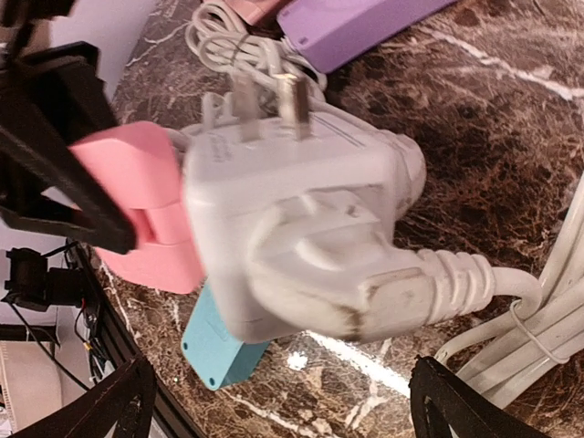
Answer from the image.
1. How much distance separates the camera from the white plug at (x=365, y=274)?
approx. 6.7cm
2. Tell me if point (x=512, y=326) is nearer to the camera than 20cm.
yep
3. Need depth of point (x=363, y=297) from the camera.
approx. 6.2cm
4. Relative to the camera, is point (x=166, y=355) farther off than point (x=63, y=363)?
nope
